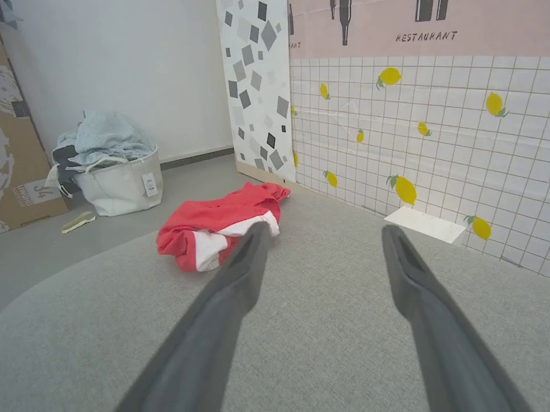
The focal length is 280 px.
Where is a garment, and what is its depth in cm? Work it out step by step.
Location: (214, 226)
Edges: (157, 248), (280, 210)
Span in the image = sqrt((280 - 157)**2 + (248 - 210)**2) = 129 px
Actual span ~ 16.3 cm
Depth = focal length * actual span / span in the image = 280 * 16.3 / 129 = 35.4 cm
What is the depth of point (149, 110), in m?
1.70
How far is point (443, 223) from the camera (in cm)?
90.0
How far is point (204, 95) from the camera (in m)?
1.88
